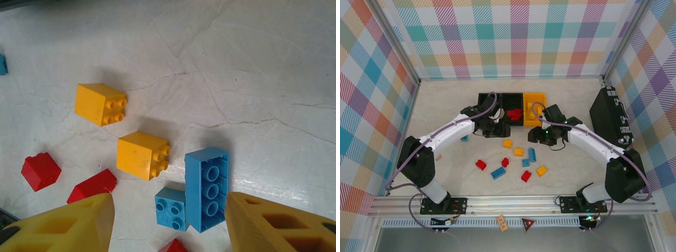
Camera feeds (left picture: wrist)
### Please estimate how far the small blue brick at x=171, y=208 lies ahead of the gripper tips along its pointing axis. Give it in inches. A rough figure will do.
3

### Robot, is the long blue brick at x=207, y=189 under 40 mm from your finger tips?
no

